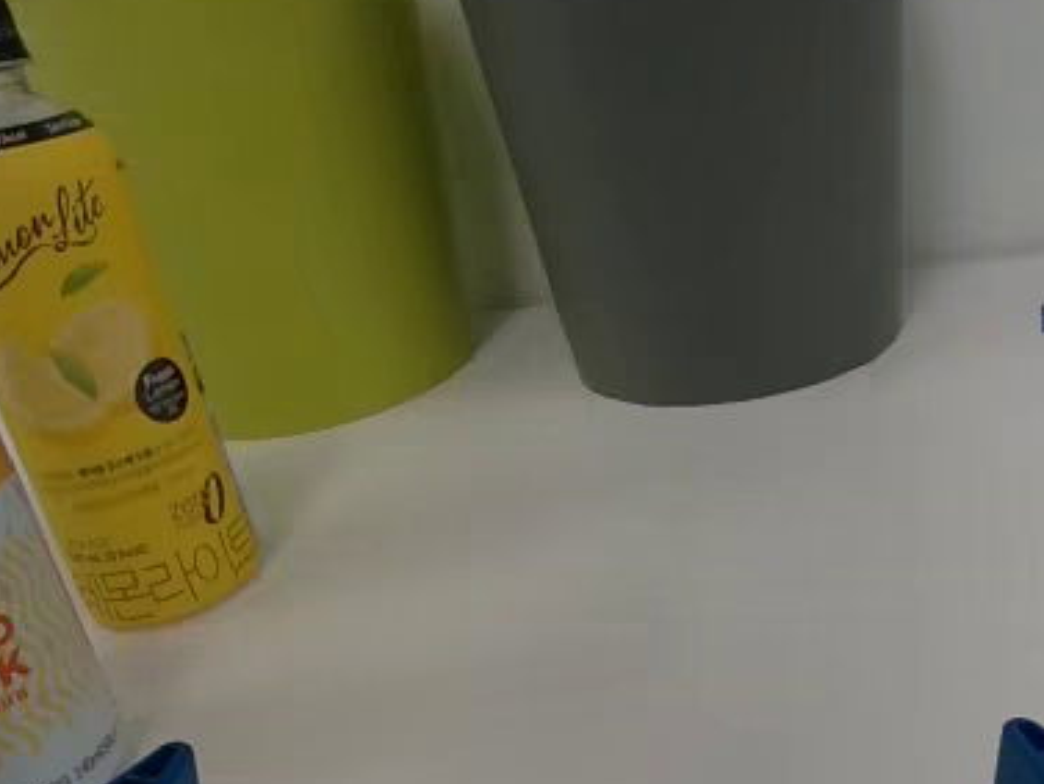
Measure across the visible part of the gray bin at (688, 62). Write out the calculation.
True size ≈ 16.3 cm
Edges: (507, 136), (899, 49)
Apparent size = √((899 − 507)² + (136 − 49)²) = 402 px
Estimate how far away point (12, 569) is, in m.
0.266
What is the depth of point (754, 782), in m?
0.251
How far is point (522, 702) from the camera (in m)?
0.296
